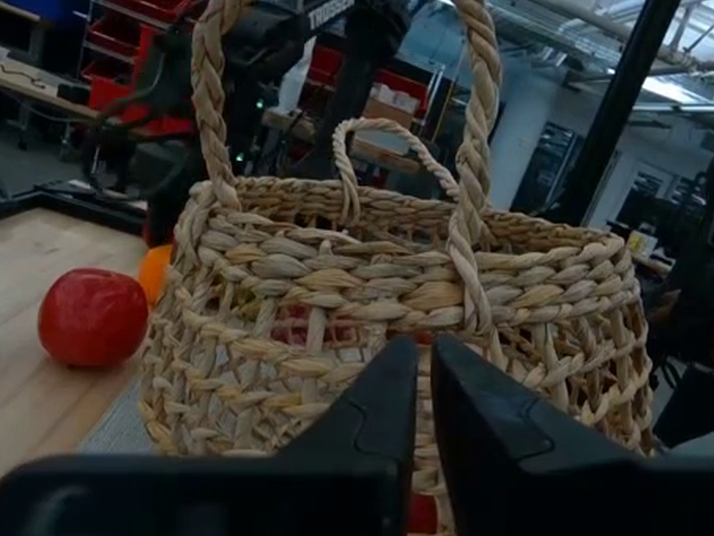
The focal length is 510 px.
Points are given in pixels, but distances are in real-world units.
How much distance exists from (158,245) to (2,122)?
415.9 centimetres

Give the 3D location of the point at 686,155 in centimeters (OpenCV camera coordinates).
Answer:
(319.2, -109.1, 474.7)

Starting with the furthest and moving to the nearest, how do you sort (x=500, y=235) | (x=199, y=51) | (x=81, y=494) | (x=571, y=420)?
(x=500, y=235) → (x=199, y=51) → (x=571, y=420) → (x=81, y=494)

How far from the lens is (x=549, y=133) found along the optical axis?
489.5cm

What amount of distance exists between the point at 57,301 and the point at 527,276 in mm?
355

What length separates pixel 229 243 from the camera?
19.6cm

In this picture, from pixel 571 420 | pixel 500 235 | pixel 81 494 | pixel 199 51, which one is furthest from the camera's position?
pixel 500 235

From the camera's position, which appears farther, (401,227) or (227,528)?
(401,227)

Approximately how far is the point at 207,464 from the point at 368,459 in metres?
0.026

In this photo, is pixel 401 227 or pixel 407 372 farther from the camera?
pixel 401 227

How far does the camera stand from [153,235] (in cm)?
57.0

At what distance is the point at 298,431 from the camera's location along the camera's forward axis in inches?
7.10

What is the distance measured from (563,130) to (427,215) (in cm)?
505.7

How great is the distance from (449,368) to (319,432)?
0.032 metres

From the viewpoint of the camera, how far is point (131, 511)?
0.035 meters

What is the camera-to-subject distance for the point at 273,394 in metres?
0.176

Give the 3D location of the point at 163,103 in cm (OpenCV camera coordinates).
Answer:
(-16.7, -14.3, 45.1)

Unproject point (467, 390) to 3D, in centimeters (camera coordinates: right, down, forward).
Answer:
(1.7, 1.9, 7.8)

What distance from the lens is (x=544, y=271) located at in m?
0.176

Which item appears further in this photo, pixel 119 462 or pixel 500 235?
pixel 500 235

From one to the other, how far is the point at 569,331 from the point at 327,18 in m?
0.503

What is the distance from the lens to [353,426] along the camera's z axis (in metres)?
0.066

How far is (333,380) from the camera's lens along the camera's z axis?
6.52 inches
